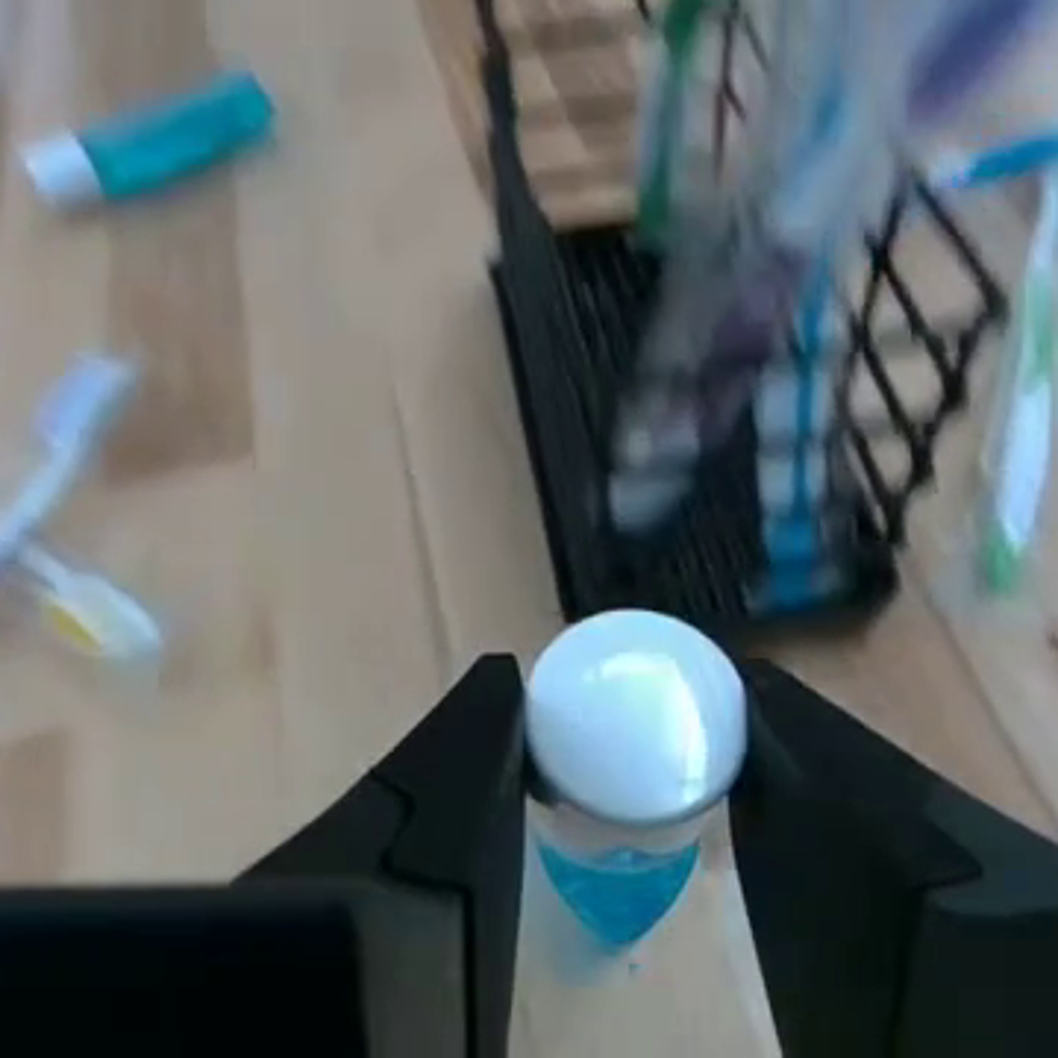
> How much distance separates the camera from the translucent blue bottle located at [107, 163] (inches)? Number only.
13.5
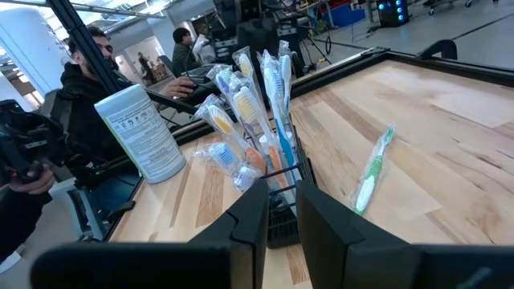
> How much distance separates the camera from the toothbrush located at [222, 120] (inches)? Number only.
9.2
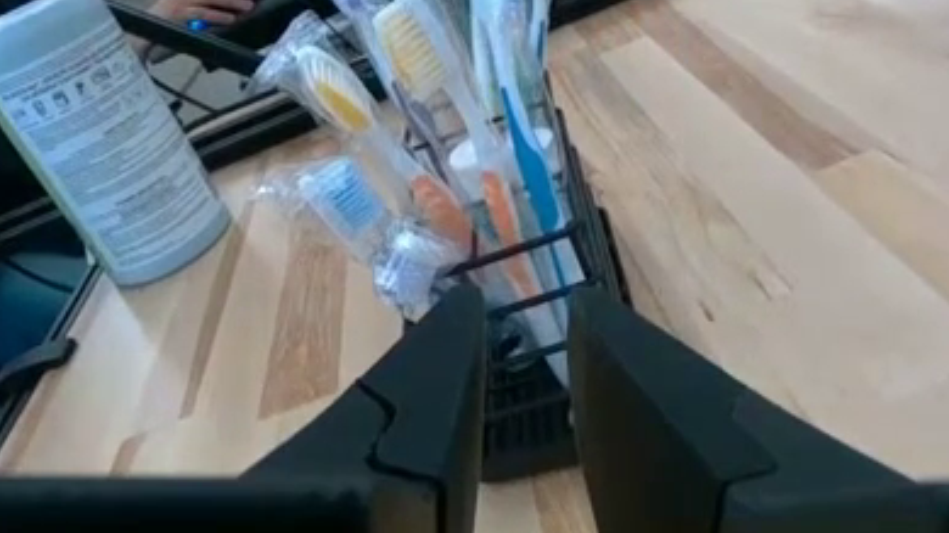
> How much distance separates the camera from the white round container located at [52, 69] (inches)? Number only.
21.1
